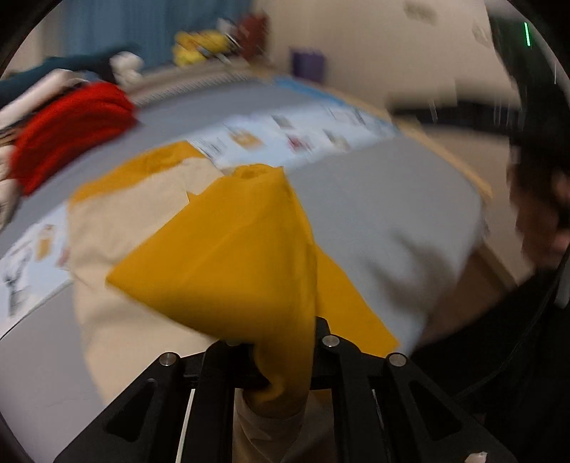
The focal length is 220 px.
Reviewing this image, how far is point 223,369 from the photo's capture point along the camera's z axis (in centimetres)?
6.3

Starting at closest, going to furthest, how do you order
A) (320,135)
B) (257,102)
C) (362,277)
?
(362,277) < (320,135) < (257,102)

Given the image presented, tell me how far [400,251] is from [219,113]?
0.744 metres

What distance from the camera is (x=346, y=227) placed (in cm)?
37.0

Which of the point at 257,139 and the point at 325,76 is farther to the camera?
the point at 325,76

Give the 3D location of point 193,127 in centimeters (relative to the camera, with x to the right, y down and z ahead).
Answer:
(-29.8, -37.4, 61.2)

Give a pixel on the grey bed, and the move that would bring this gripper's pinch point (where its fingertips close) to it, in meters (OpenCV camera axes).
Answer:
[374,214], offset (0.176, -0.087, 0.269)

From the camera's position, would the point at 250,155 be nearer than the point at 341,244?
No

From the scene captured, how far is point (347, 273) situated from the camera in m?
0.312

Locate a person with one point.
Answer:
(534,214)

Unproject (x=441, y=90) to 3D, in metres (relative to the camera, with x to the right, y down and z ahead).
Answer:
(0.774, -0.735, 0.672)

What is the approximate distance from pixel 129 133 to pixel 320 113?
749mm

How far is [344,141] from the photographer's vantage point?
592 millimetres

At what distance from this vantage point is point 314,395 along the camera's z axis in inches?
7.51

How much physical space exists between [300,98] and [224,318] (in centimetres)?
105.6

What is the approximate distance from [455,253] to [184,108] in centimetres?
105.8

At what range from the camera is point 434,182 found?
19.73 inches

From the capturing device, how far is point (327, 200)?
0.411m

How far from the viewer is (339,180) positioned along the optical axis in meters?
0.460
